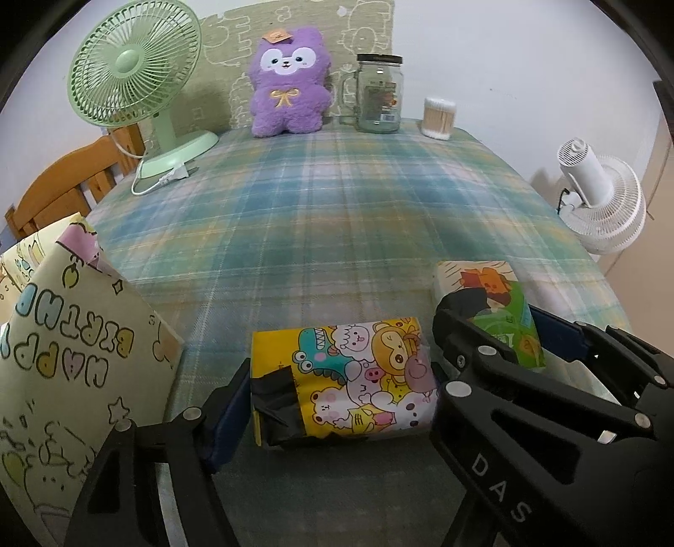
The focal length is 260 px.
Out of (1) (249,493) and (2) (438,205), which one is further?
(2) (438,205)

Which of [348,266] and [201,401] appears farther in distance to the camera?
[348,266]

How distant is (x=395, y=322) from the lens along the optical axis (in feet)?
0.37

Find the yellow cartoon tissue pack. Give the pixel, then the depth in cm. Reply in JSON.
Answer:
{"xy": [349, 378], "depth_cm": 9.7}

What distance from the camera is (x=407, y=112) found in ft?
1.38

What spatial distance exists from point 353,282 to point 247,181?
0.614 feet

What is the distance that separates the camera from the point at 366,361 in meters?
0.10

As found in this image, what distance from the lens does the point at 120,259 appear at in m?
0.18

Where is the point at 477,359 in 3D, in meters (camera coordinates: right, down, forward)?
(0.044, 0.021, 0.072)

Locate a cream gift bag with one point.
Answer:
(76, 358)

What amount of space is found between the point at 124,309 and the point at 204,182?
0.25 metres

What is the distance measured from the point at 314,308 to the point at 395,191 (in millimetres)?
152

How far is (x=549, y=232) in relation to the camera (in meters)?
0.20

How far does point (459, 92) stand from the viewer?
14.65 inches

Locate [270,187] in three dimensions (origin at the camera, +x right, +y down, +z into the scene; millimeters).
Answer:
(-70, -108, 241)

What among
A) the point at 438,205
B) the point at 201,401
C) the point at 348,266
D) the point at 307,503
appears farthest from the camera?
the point at 438,205

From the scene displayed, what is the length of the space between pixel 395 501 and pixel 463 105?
0.63 m

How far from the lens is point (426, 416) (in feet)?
0.28

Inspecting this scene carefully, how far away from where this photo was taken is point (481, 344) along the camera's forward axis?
0.09 meters
